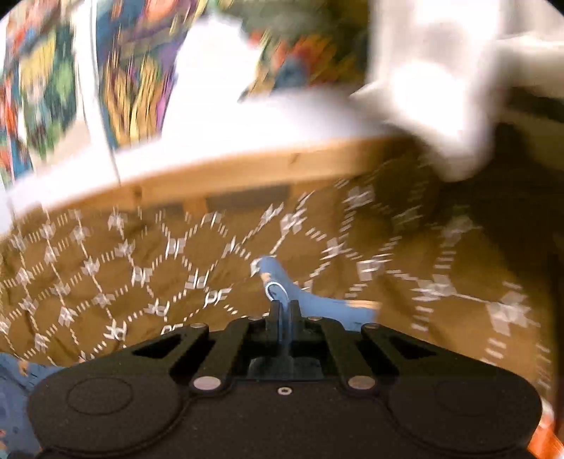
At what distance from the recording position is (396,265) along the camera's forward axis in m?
0.25

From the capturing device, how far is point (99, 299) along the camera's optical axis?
1.054ft

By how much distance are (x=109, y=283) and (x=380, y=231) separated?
1.312ft

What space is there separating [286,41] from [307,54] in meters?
0.04

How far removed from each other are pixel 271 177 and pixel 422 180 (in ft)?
0.74

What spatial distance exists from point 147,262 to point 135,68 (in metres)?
0.36

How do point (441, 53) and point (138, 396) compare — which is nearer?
point (138, 396)

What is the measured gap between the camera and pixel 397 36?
0.17 m

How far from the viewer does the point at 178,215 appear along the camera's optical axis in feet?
1.41

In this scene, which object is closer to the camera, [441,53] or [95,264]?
[441,53]

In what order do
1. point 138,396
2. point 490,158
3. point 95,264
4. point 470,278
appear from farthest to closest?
point 95,264
point 490,158
point 470,278
point 138,396

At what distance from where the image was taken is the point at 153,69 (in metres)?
0.36

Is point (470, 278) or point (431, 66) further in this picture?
point (470, 278)

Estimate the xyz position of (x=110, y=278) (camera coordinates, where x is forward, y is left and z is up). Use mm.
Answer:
(350, 279, -55)

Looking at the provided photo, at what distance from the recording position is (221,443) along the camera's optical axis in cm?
3.7

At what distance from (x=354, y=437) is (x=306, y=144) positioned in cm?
39.0

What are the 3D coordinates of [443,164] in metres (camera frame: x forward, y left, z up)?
(0.200, -0.142, 0.071)

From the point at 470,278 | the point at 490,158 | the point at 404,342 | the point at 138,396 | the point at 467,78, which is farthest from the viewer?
the point at 490,158

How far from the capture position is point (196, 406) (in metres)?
0.05

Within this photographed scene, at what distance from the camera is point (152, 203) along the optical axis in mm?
428

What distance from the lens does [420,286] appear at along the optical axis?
0.22 m

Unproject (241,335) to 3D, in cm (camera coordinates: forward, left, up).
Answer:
(8.5, 1.5, -3.1)
